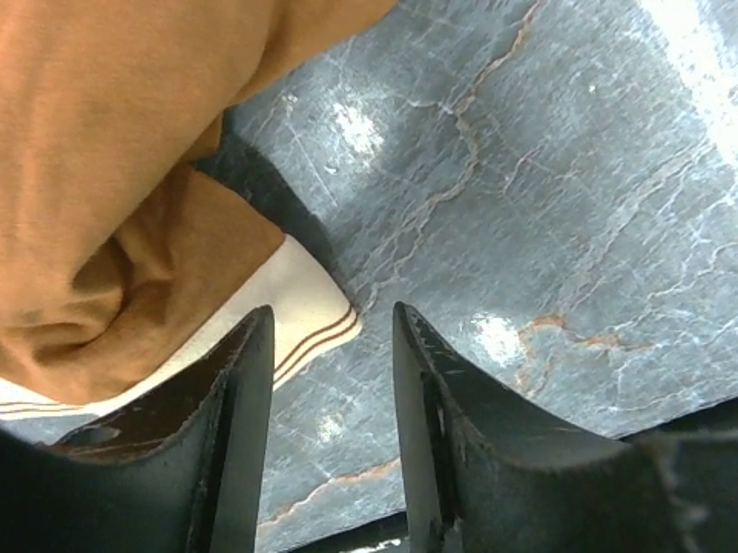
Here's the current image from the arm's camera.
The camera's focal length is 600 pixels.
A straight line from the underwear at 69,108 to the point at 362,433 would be 12.8 cm long.
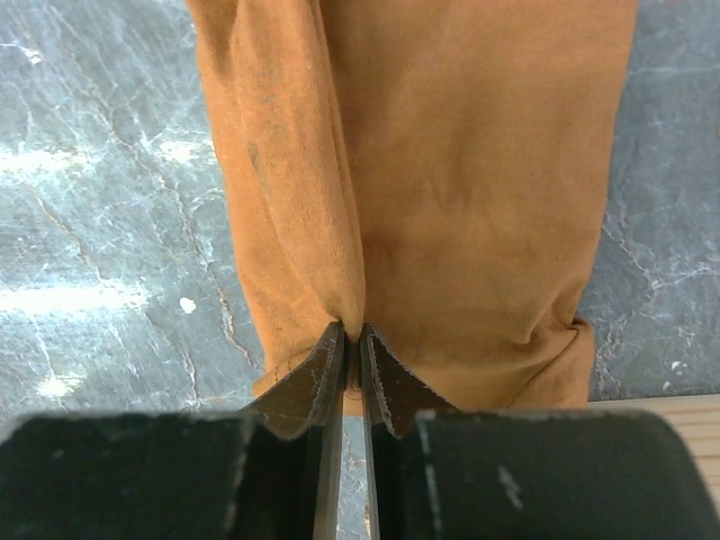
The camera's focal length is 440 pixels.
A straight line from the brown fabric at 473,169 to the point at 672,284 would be 8.4 cm long.
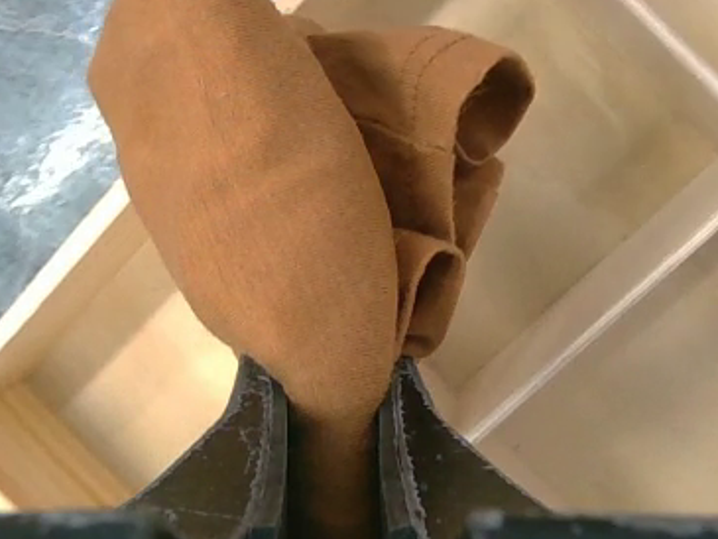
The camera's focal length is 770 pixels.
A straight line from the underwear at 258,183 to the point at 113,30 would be 3.9 cm long.
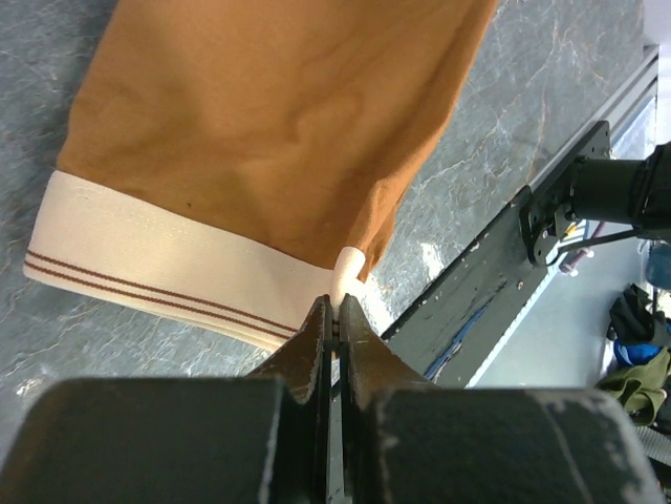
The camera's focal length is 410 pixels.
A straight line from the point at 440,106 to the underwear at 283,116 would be 7.0 cm long.
